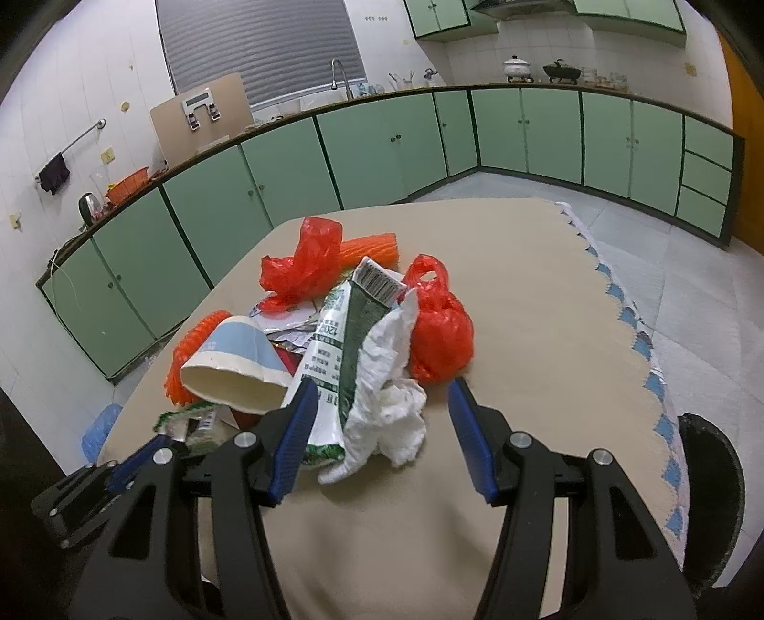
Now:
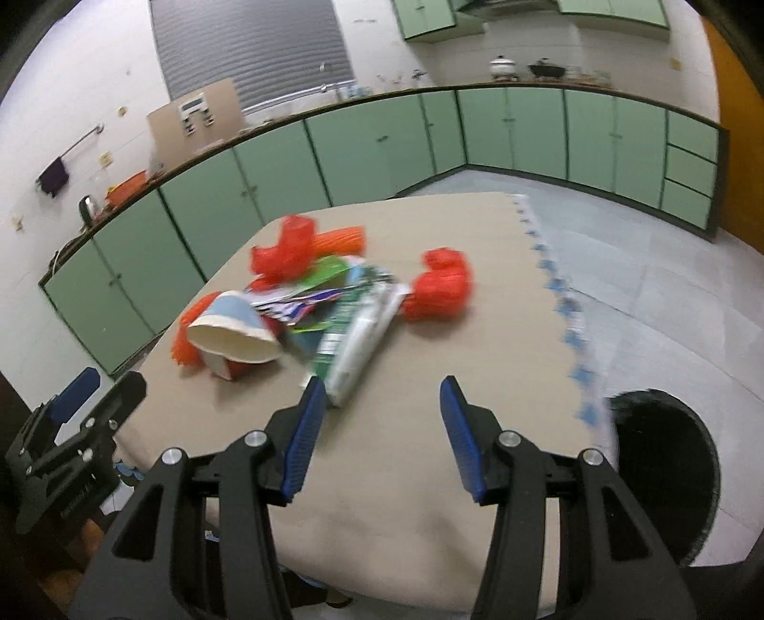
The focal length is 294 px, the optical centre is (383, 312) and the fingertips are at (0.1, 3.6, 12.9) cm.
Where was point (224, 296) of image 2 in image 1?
[228, 323]
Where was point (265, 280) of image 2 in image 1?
[278, 299]
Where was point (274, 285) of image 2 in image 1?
[290, 306]
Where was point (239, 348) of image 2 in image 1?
[249, 395]
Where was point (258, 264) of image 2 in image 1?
[269, 279]
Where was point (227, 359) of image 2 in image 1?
[233, 409]
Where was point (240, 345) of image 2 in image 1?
[251, 391]
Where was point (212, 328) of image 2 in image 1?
[214, 371]
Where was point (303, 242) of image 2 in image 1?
[326, 253]
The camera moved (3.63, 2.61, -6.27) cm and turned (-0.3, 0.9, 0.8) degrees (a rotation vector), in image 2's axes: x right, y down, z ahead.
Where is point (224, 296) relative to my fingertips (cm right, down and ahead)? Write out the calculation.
Same point in image 1: (228, 323)
Lens distortion: too large to triangulate
Depth by eye ≈ 26.7 cm
Right of the camera ≈ -16.2 cm
Down from the camera ≈ -1.6 cm
From the fingertips = (right, down, depth) - fingertips = (-16.2, -1.6, 26.7) - (0.1, 3.6, 12.9) = (-16.3, -5.2, 13.8) cm
If I closed now, would that point be between the fingertips? no
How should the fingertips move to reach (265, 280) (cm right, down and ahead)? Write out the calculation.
Same point in image 1: (278, 299)
Lens distortion: too large to triangulate
Depth by eye ≈ 33.7 cm
Right of the camera ≈ -14.5 cm
Down from the camera ≈ -3.9 cm
From the fingertips = (right, down, depth) - fingertips = (-14.5, -3.9, 33.7) - (0.1, 3.6, 12.9) = (-14.6, -7.5, 20.8) cm
If I closed now, would that point be between the fingertips? no
